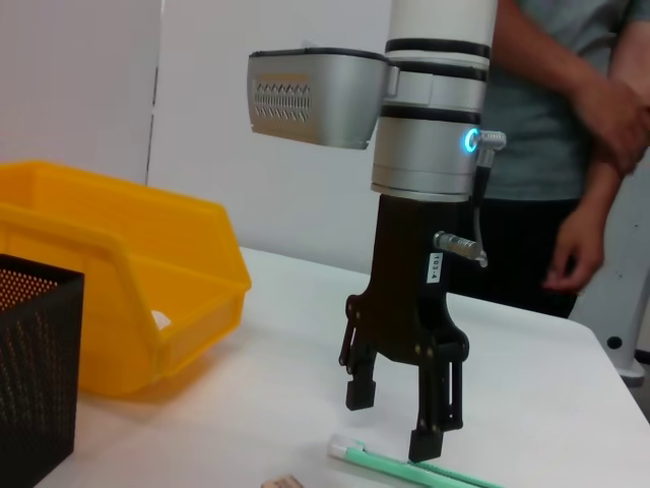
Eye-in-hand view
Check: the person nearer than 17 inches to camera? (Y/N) N
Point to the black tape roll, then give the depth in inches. I don't see any black tape roll in this image.
